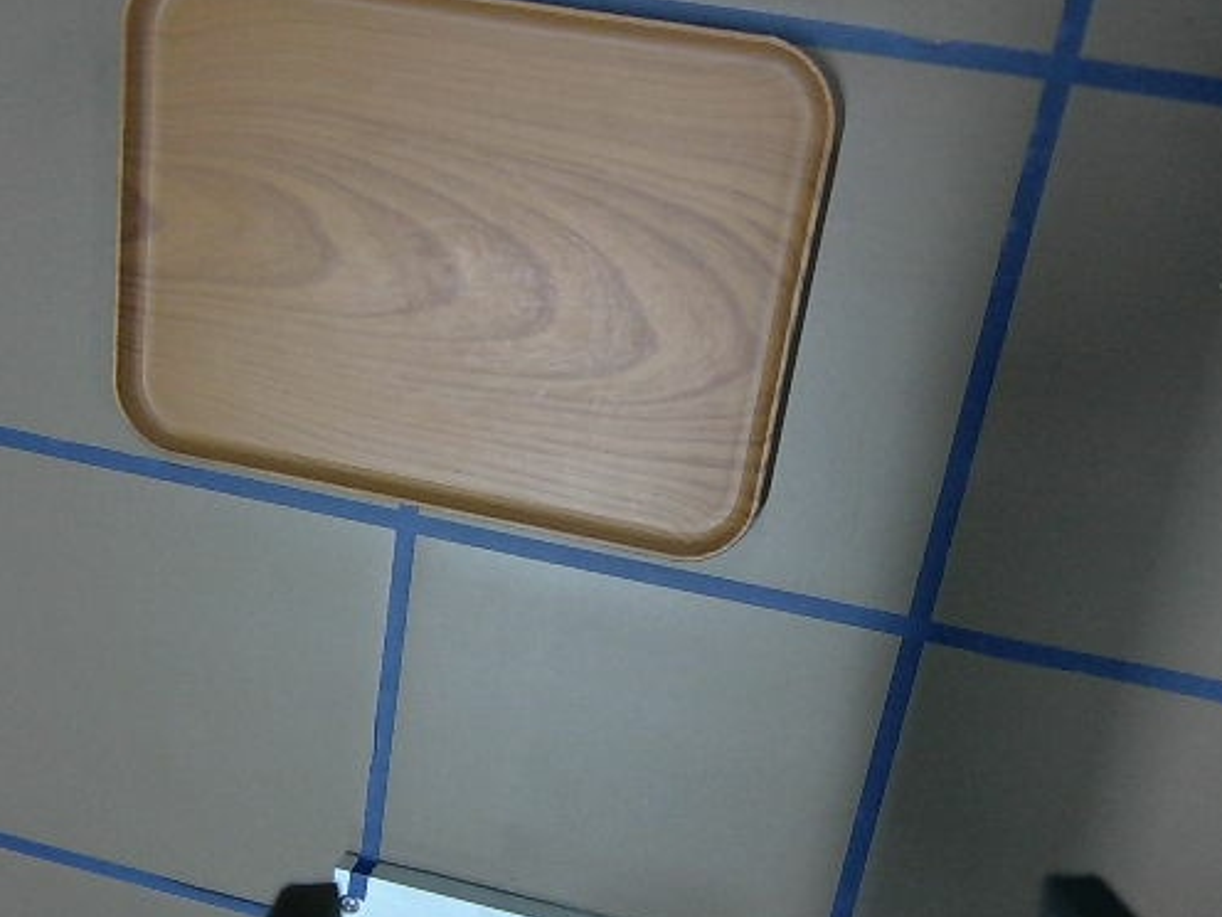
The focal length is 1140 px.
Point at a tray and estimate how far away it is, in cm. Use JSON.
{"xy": [466, 252], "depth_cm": 49.8}
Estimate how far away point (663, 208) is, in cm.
47.8
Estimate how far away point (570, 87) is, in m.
0.471
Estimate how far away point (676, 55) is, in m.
0.460
